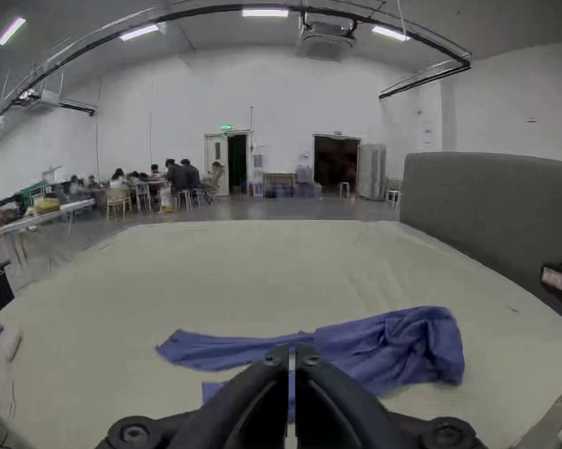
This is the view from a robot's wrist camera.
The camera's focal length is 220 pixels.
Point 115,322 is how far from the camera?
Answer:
It's roughly 16.3in from the lens.
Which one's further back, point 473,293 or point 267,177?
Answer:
Looks like point 267,177.
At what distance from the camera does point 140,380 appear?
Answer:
It's 10.7in away.
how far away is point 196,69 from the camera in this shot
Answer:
It's about 234.3in away.
